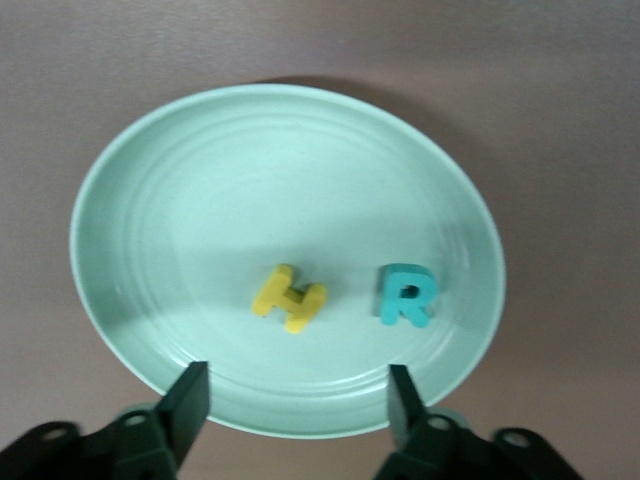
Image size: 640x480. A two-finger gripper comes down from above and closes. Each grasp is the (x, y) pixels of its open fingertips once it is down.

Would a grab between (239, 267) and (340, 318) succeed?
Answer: Yes

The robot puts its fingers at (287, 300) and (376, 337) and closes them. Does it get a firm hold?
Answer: No

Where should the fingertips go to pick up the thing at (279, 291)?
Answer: [[245, 272], [331, 318]]

